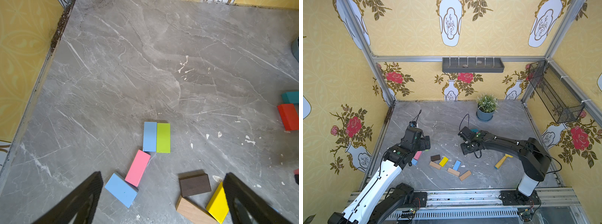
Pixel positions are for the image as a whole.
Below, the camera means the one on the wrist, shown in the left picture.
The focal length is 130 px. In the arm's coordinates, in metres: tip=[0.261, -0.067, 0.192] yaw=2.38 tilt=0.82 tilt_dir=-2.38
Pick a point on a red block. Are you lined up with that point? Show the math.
Red block: pixel (290, 117)
Spot straight below the gripper: (156, 164)
Gap right in the picture: about 0.321 m
Gap up in the picture: about 0.096 m
Picture right, in the arm's axes = (cos(yaw), sin(yaw)) = (cos(2.38), sin(2.38)) = (-0.724, 0.690)
Picture up, in the arm's axes = (-sin(yaw), cos(yaw)) = (-0.690, -0.724)
Move = gap right * picture right + gap up * picture up = 0.321 * (-0.724, 0.690) + 0.096 * (-0.690, -0.724) = (-0.299, 0.152) m
New position = tip + move = (0.261, -0.067) + (-0.299, 0.152) = (-0.038, 0.085) m
Distance to move = sqrt((-0.299)^2 + 0.152^2) = 0.335 m
Lined up (within 0.02 m)? 0.335 >= 0.02, so no
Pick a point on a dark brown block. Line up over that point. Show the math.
Dark brown block: pixel (194, 184)
Spot straight below the gripper: (156, 164)
Gap right in the picture: about 0.076 m
Gap up in the picture: about -0.034 m
Picture right, in the arm's axes = (cos(yaw), sin(yaw)) = (cos(2.38), sin(2.38)) = (-0.724, 0.690)
Picture up, in the arm's axes = (-sin(yaw), cos(yaw)) = (-0.690, -0.724)
Move = gap right * picture right + gap up * picture up = 0.076 * (-0.724, 0.690) + (-0.034) * (-0.690, -0.724) = (-0.032, 0.077) m
New position = tip + move = (0.261, -0.067) + (-0.032, 0.077) = (0.229, 0.010) m
Distance to move = sqrt((-0.032)^2 + 0.077^2) = 0.083 m
Lined up already (within 0.02 m)? 0.083 >= 0.02, so no
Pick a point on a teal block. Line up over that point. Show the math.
Teal block: pixel (296, 97)
Spot straight below the gripper: (156, 164)
Gap right in the picture: about 0.355 m
Gap up in the picture: about 0.144 m
Picture right, in the arm's axes = (cos(yaw), sin(yaw)) = (cos(2.38), sin(2.38)) = (-0.724, 0.690)
Picture up, in the arm's axes = (-sin(yaw), cos(yaw)) = (-0.690, -0.724)
Move = gap right * picture right + gap up * picture up = 0.355 * (-0.724, 0.690) + 0.144 * (-0.690, -0.724) = (-0.356, 0.141) m
New position = tip + move = (0.261, -0.067) + (-0.356, 0.141) = (-0.095, 0.074) m
Distance to move = sqrt((-0.356)^2 + 0.141^2) = 0.383 m
Lined up already (within 0.02 m)? 0.383 >= 0.02, so no
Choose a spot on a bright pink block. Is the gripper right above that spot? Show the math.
Bright pink block: pixel (137, 167)
Spot straight below the gripper: (156, 164)
Gap right in the picture: about -0.038 m
Gap up in the picture: about -0.005 m
Picture right, in the arm's axes = (cos(yaw), sin(yaw)) = (cos(2.38), sin(2.38)) = (-0.724, 0.690)
Picture up, in the arm's axes = (-sin(yaw), cos(yaw)) = (-0.690, -0.724)
Move = gap right * picture right + gap up * picture up = -0.038 * (-0.724, 0.690) + (-0.005) * (-0.690, -0.724) = (0.031, -0.023) m
New position = tip + move = (0.261, -0.067) + (0.031, -0.023) = (0.292, -0.090) m
Distance to move = sqrt(0.031^2 + (-0.023)^2) = 0.039 m
Lined up (within 0.02 m)? 0.039 >= 0.02, so no
